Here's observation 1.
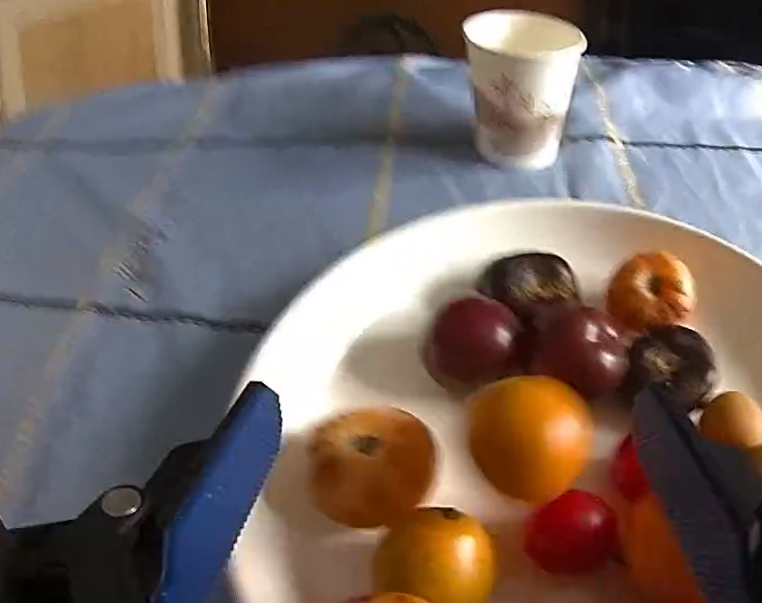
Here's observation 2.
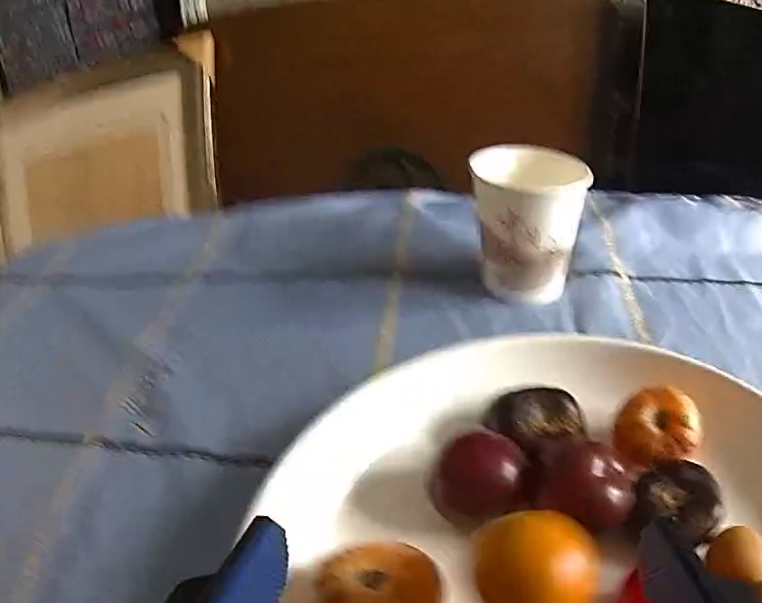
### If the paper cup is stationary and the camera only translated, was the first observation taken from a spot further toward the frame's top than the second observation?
No

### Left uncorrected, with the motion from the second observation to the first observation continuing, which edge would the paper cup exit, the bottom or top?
Top

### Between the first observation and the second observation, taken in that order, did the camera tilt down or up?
Up

